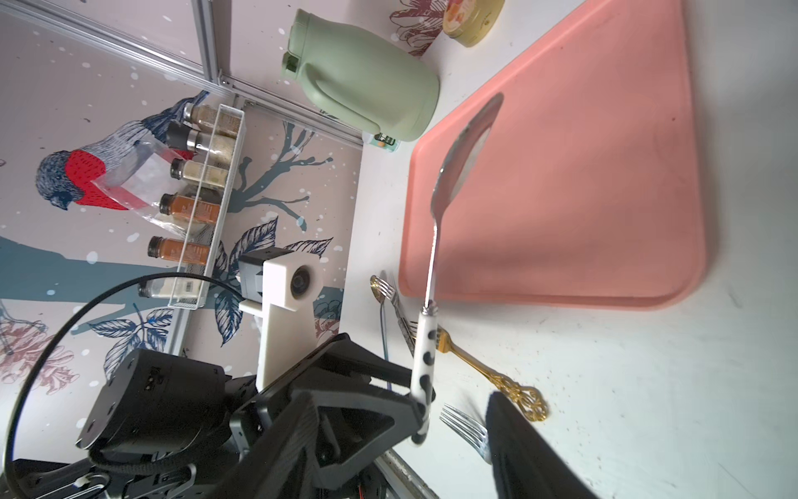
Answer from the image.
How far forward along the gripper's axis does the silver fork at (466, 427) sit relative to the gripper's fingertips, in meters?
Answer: Roughly 0.137 m.
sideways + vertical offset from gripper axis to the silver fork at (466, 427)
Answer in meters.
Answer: 0.075 m right / 0.224 m down.
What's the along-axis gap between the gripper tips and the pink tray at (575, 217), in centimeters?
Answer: Roughly 17.5 cm.
